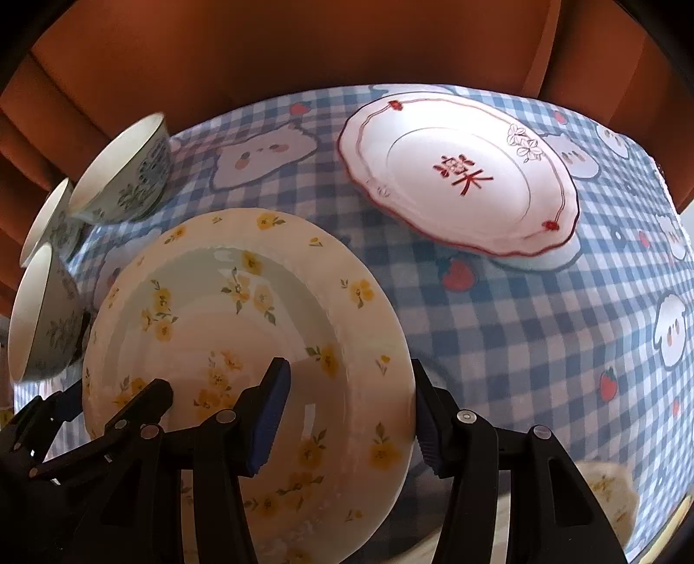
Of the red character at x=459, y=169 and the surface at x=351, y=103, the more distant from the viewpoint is the surface at x=351, y=103.
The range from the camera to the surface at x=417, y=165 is 18 cm.
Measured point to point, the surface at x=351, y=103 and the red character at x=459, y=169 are 15 cm apart.
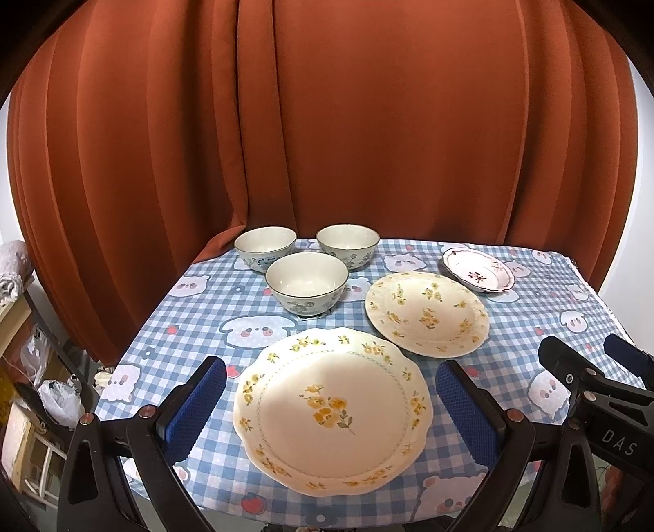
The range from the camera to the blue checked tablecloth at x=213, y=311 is 41 cm.
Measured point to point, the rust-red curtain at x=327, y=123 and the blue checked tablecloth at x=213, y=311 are 45 cm apart.
